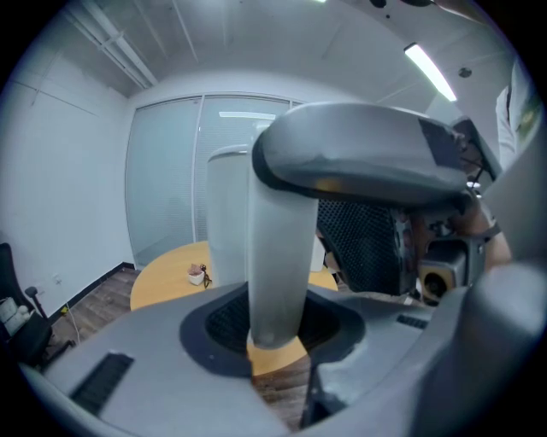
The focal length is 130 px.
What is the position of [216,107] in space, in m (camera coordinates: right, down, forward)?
(-0.649, -1.303, 1.151)

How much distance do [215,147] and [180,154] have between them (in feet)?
1.363

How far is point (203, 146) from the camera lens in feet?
3.991

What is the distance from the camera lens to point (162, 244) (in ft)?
4.247

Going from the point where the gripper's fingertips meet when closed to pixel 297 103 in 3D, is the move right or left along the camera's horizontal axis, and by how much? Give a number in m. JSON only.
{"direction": "right", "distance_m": 0.299}

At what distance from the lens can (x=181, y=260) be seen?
0.628 m

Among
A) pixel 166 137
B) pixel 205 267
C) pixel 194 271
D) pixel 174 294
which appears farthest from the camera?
pixel 166 137

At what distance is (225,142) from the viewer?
1253 millimetres

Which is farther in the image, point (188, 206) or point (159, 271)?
point (188, 206)

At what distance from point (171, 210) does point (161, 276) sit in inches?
43.13

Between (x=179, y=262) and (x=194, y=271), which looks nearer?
(x=194, y=271)

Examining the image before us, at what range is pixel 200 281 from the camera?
1.555 ft

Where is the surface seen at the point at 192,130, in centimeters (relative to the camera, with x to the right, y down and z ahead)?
(-90.4, -100.7, 115.3)

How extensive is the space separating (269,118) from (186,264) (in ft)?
5.362

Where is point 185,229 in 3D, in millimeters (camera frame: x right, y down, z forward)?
(-999, 121, 1324)

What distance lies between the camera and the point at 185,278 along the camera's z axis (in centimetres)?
49.2

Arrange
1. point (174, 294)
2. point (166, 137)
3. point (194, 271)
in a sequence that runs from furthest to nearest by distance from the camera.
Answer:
point (166, 137) → point (194, 271) → point (174, 294)

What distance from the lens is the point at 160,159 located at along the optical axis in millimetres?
1134

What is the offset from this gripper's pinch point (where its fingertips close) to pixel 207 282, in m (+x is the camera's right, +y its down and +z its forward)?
(-0.289, 0.224, 0.378)

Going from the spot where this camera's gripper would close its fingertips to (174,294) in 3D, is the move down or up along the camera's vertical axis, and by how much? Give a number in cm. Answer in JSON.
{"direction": "down", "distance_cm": 24.0}

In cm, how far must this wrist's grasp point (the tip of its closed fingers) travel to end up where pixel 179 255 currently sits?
83.6

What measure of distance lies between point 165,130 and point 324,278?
210.0cm

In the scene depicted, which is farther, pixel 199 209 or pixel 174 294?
pixel 199 209

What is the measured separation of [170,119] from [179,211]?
1133 mm

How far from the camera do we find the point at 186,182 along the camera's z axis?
1.246 metres

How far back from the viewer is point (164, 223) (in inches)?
49.71

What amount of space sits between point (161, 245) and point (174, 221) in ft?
1.283
